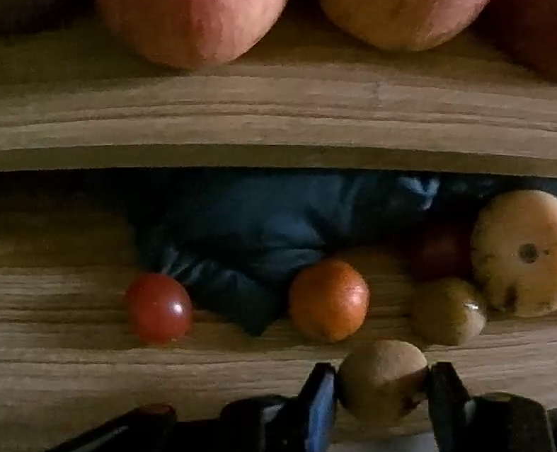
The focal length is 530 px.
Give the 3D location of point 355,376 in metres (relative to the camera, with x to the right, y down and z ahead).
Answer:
(0.021, 0.043, 0.144)

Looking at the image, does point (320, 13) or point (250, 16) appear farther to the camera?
point (320, 13)

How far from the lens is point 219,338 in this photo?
0.19 meters

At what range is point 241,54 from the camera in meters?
0.16

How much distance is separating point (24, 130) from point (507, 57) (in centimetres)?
18.1

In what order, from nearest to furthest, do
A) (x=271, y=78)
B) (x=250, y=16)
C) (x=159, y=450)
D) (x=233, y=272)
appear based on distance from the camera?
(x=159, y=450) < (x=250, y=16) < (x=271, y=78) < (x=233, y=272)

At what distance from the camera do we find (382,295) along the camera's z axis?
20.3 centimetres

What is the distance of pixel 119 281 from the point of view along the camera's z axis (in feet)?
0.65

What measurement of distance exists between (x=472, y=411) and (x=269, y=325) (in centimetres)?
10.1

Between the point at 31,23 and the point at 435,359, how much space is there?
19.9cm

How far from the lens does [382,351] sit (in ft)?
0.48

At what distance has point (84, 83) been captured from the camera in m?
0.16

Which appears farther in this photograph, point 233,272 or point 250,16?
point 233,272

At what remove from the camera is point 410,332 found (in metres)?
0.20

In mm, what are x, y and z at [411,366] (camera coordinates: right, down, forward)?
(37, 40, 142)

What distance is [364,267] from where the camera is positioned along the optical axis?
8.22 inches

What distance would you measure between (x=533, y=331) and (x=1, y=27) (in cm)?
24.4

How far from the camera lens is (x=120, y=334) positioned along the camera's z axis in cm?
18.7

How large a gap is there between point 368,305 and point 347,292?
0.03 metres

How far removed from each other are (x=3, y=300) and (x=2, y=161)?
2.57 inches

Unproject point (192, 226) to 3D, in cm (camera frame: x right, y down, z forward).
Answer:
(-3.0, 0.0, 18.2)

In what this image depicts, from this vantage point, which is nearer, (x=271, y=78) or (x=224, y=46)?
(x=224, y=46)

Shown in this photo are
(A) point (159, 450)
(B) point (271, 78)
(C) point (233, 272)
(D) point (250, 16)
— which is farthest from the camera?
(C) point (233, 272)
